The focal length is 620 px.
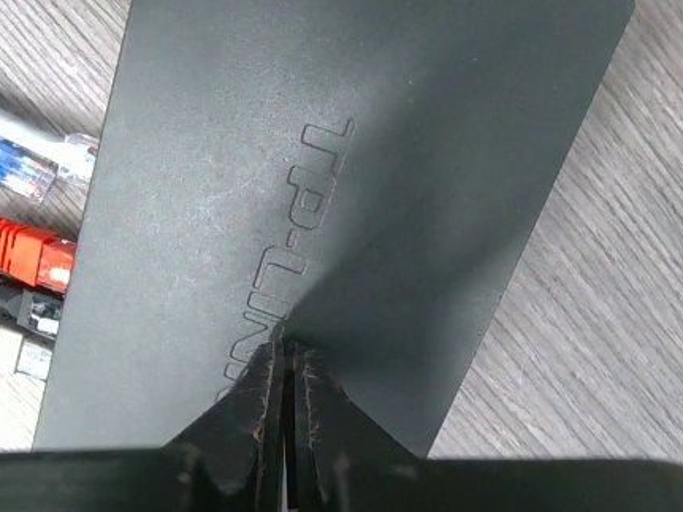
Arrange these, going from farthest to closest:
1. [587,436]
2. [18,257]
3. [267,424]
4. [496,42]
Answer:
[587,436], [18,257], [496,42], [267,424]

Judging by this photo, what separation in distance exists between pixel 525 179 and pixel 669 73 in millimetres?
51

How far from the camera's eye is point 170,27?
13.3 centimetres

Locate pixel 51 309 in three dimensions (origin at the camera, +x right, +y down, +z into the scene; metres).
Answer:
(-0.077, 0.014, 0.160)

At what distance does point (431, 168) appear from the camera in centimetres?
13.7

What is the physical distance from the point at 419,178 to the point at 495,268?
27 mm

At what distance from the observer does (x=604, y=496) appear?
0.108ft

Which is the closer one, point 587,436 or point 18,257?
point 18,257

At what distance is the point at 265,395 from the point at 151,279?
5.5 centimetres

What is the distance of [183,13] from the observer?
0.433ft

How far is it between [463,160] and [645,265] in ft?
0.212

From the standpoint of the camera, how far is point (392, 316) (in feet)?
0.476

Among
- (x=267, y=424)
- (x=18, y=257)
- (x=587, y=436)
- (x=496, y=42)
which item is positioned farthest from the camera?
(x=587, y=436)

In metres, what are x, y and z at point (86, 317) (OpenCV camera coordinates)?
(-0.063, 0.015, 0.149)

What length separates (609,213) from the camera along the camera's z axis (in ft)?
0.536

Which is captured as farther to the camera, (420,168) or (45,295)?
(45,295)

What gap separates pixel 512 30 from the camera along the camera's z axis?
131 millimetres

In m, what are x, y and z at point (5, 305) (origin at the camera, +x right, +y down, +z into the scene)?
(-0.091, 0.013, 0.161)

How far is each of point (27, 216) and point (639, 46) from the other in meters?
0.165

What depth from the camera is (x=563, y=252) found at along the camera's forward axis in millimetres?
166

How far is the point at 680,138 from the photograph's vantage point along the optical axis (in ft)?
0.519

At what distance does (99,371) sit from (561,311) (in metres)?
0.123
